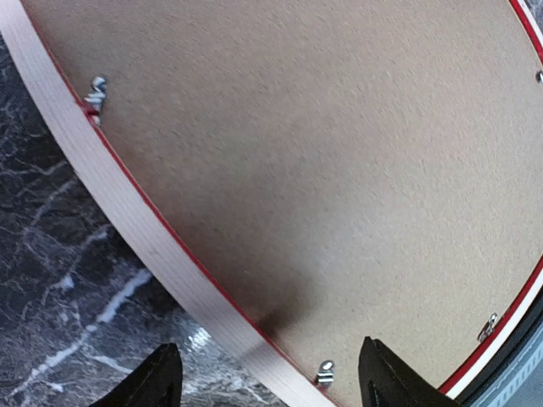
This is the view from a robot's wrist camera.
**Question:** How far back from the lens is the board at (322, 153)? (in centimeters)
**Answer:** The depth is 12.0cm.

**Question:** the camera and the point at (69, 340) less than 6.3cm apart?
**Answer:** no

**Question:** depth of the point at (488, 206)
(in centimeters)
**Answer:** 13.9cm from the camera.

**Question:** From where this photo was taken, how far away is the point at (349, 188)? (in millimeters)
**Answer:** 123mm or so.

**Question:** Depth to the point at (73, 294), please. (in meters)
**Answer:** 0.114m, roughly.

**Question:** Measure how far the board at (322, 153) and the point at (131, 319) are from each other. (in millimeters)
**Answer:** About 115mm apart.

